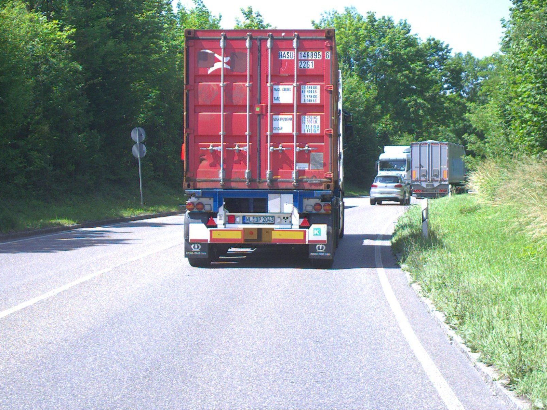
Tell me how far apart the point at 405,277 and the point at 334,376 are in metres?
7.59

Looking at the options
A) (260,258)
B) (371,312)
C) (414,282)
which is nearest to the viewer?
(371,312)

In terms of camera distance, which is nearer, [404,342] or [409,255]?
[404,342]

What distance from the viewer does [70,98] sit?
45.4m

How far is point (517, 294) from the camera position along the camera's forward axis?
450 inches

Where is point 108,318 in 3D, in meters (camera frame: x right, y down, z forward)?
(-1.62, 1.11, 11.56)

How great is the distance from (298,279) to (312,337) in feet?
17.2

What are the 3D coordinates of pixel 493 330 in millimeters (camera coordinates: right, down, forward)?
(1783, 1016, 9505)

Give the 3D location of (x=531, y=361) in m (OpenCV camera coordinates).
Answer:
(1.75, 1.06, 7.97)

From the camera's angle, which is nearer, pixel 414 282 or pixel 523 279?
pixel 523 279

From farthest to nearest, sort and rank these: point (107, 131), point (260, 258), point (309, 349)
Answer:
1. point (107, 131)
2. point (260, 258)
3. point (309, 349)

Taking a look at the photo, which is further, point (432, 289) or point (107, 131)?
point (107, 131)

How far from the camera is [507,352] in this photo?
879cm

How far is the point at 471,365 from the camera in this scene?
892cm

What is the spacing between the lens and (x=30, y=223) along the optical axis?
29188 mm

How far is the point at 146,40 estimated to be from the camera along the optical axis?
2082 inches

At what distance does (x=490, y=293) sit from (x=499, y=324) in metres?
2.03

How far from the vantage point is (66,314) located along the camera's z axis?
1164 cm

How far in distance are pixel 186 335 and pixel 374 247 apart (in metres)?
11.6

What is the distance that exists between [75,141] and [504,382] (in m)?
39.9

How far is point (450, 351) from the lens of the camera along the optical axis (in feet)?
31.3

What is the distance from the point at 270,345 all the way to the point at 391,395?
219 cm

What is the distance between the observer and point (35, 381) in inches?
321
